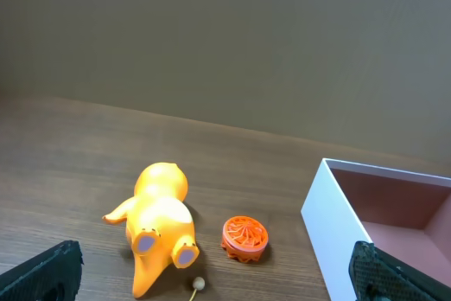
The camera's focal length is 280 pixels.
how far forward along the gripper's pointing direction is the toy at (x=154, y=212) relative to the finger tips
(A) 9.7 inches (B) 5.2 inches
B

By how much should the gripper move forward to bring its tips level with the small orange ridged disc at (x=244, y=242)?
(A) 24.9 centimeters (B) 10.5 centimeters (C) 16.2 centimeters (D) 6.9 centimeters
C

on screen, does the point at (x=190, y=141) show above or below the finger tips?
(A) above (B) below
A

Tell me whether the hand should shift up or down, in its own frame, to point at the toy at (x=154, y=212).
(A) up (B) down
B

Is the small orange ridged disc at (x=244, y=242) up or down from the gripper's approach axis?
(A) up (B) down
B

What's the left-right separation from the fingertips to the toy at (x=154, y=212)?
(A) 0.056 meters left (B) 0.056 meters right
A

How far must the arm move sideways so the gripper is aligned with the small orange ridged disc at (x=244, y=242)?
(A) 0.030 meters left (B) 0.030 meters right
B

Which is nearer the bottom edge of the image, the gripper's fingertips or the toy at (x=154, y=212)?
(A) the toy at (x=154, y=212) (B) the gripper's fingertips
B

